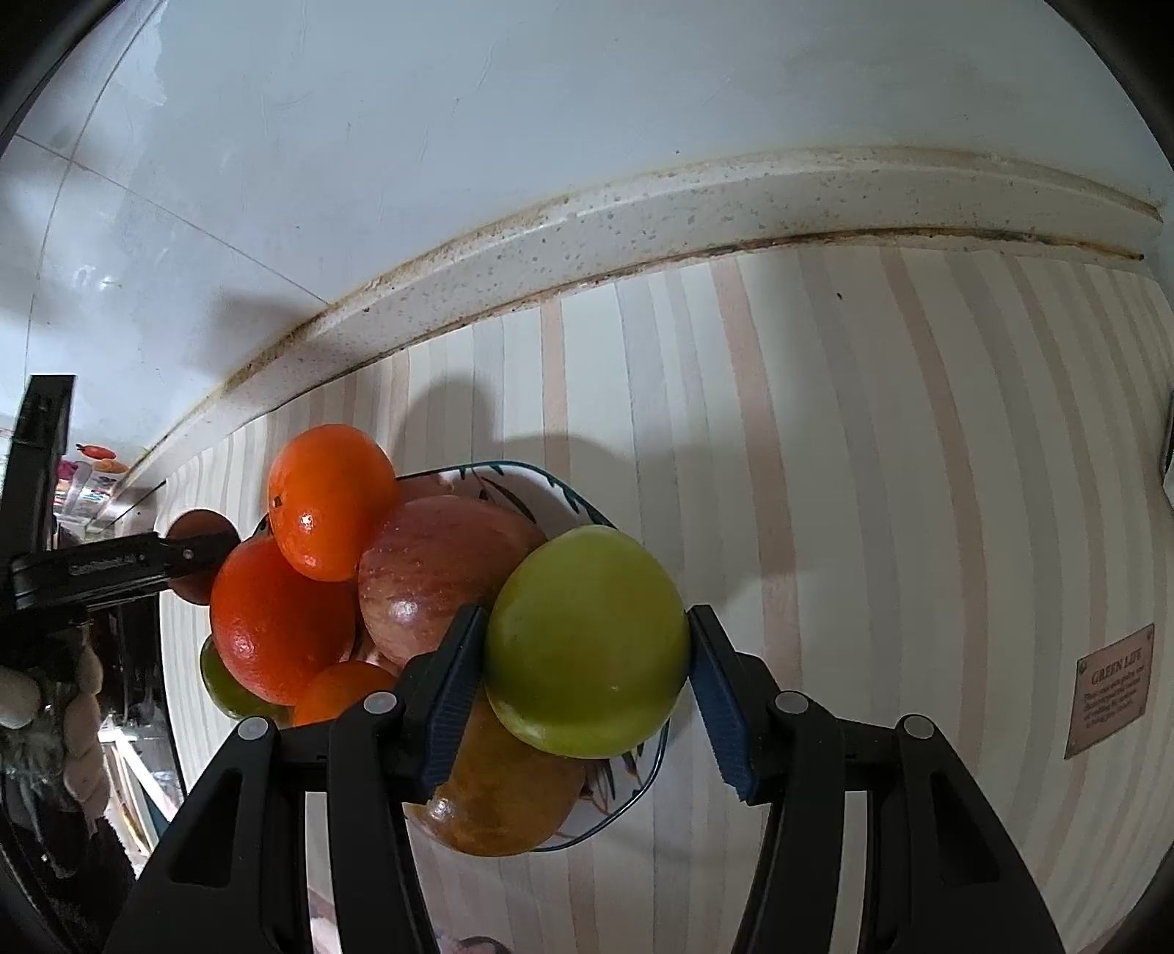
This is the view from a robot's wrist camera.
Q1. For the green fruit at x=588, y=634 and the patterned oval plate at x=523, y=488, whose distance to the camera is larger? Return JSON.
A1. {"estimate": "patterned oval plate"}

Q2. I need the width of the green fruit at x=588, y=634. Answer in cm. Return JSON.
A2. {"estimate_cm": 4.8}

